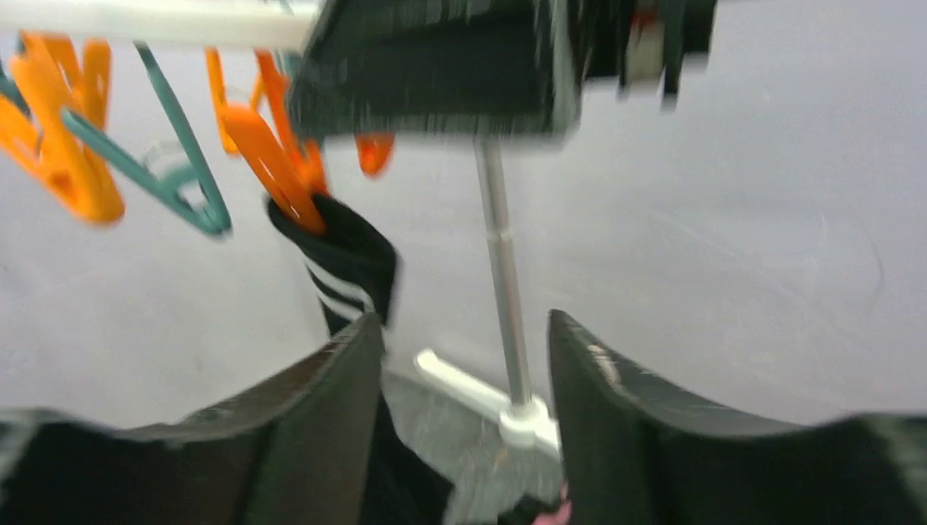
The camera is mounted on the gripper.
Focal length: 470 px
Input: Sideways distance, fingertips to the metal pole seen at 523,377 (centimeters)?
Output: 5.8 cm to the right to line up with the metal pole seen at 523,377.
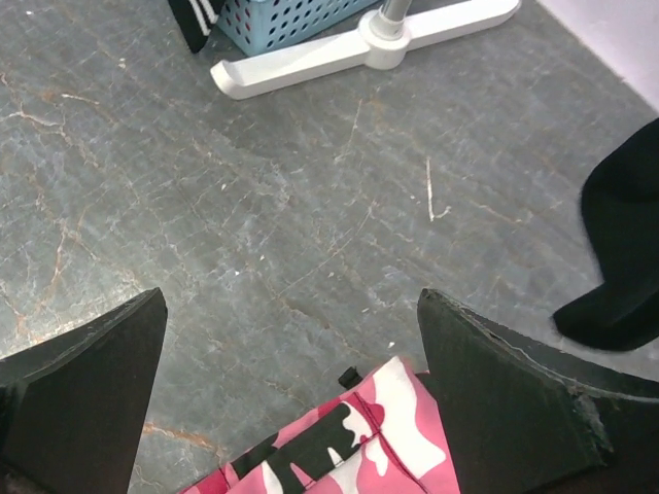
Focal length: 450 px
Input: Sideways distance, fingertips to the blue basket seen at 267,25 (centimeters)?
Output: 2.5 cm to the left to line up with the blue basket seen at 267,25.
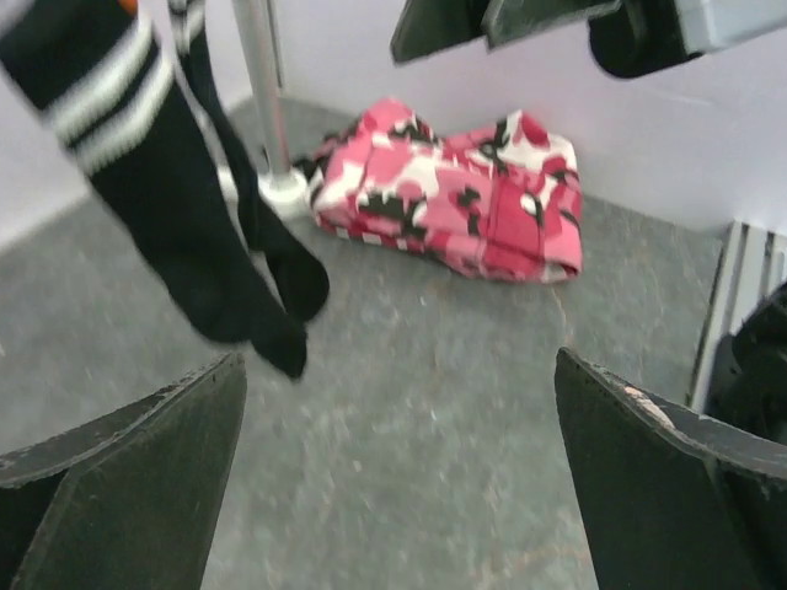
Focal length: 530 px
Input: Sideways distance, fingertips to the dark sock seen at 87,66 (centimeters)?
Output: 11.7 cm to the left to line up with the dark sock seen at 87,66.
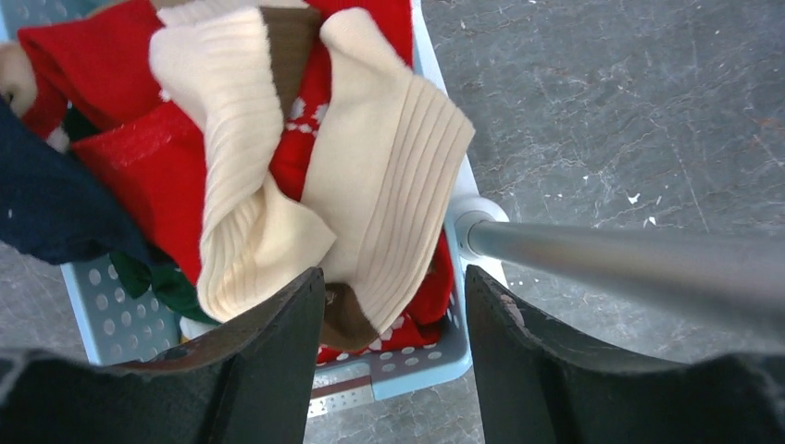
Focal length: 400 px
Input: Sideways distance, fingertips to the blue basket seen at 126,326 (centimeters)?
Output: 16.2 cm to the left to line up with the blue basket seen at 126,326.
